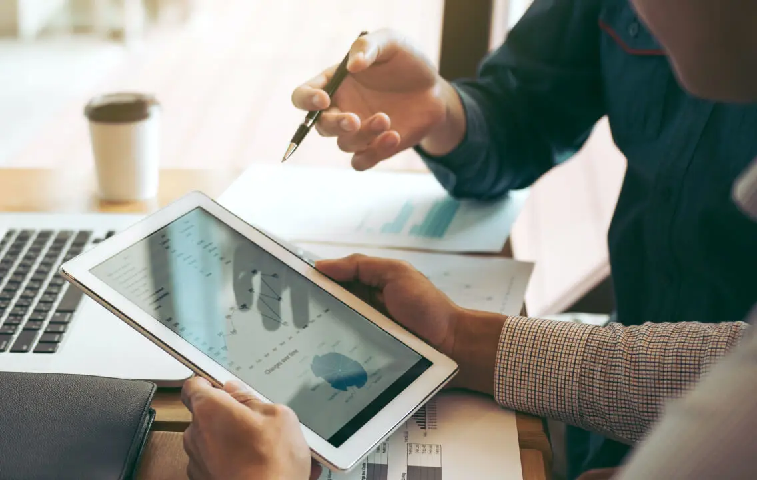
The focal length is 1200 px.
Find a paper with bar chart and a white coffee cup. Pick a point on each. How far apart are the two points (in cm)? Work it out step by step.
Paper with bar chart: pixel (368, 210), depth ≈ 109.5 cm
White coffee cup: pixel (126, 145), depth ≈ 107.1 cm
Offset across the image ≈ 22.4 cm
Depth offset = 109.5 − 107.1 = 2.4 cm
Total distance = √(offset across the image² + depth offset²) = √(22.4² + 2.4²) = 22.5 cm
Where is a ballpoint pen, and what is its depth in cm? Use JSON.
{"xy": [316, 113], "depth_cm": 97.3}
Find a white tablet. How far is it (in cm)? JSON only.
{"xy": [263, 325], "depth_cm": 81.7}
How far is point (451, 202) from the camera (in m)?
1.12
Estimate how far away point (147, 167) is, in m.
1.09
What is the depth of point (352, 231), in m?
1.05
